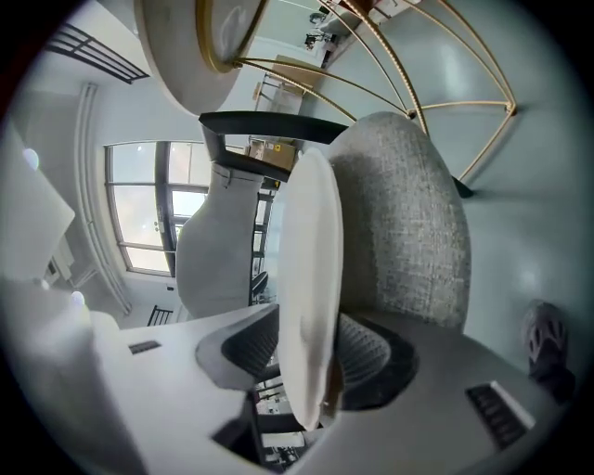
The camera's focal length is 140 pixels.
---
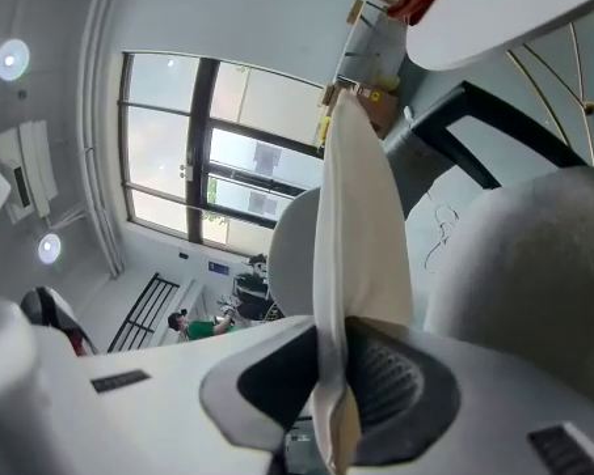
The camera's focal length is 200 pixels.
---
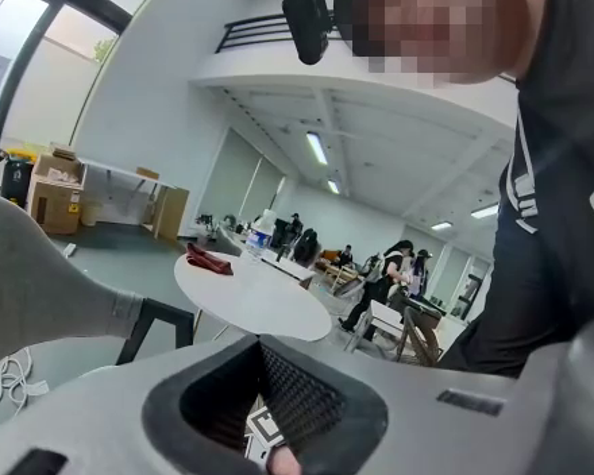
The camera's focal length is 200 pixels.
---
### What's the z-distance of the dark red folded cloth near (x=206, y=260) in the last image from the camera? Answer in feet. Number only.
1.8

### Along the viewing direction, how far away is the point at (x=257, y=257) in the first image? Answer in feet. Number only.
12.0

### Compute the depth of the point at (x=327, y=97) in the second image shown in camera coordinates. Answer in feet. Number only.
6.5

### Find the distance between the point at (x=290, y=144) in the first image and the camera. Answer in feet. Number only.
6.9

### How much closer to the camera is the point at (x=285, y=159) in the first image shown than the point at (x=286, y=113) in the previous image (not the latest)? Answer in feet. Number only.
2.4

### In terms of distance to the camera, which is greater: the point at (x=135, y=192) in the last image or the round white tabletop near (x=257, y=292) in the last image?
point at (x=135, y=192) in the last image

